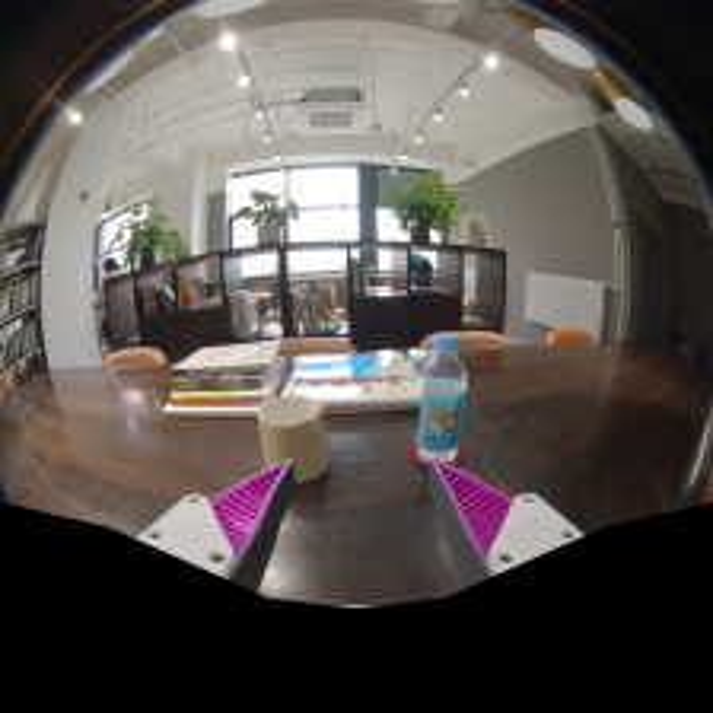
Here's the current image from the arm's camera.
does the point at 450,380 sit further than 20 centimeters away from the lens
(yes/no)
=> Yes
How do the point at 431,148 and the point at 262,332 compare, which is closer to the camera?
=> The point at 262,332 is closest.
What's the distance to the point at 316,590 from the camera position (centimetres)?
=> Roughly 17.6 centimeters.
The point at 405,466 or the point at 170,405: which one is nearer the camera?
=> The point at 405,466.
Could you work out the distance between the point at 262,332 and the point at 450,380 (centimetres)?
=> They're about 157.4 centimeters apart.
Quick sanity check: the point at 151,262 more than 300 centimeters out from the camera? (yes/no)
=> No
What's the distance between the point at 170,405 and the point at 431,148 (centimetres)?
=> I get 653.2 centimeters.
